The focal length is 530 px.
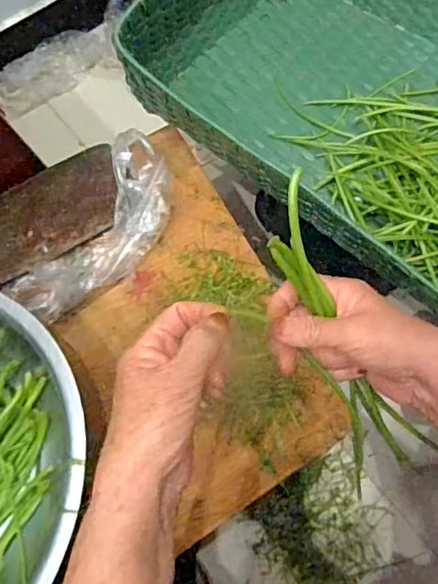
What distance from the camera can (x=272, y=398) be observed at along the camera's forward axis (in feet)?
1.80

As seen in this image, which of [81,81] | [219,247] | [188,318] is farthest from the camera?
[81,81]

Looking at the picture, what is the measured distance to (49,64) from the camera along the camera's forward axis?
95.0 cm

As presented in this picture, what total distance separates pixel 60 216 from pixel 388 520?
1.911 feet

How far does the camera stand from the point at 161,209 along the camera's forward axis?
0.59 meters

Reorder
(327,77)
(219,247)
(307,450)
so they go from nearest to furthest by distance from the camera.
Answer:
(307,450) < (219,247) < (327,77)

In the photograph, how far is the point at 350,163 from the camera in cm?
63.2

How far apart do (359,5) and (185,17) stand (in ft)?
0.95

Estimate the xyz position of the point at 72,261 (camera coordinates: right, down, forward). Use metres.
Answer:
(-0.151, -0.040, 0.607)

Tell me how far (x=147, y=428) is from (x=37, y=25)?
0.86m

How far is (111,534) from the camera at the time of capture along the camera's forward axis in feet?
0.99

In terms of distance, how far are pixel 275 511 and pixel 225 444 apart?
0.28 metres

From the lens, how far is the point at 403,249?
0.60 meters

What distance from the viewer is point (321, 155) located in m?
0.64

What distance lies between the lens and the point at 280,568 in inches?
29.92

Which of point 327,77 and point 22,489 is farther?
point 327,77

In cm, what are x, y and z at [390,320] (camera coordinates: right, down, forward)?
(11.0, 1.6, 32.8)

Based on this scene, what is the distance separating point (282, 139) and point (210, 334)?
1.329 ft

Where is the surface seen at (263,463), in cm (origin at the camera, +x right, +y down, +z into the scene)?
(4.9, 15.8, 54.6)

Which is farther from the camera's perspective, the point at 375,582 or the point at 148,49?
the point at 375,582

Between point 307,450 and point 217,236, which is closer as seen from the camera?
point 307,450

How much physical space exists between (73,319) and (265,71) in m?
0.40

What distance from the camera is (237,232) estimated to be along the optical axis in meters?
0.60
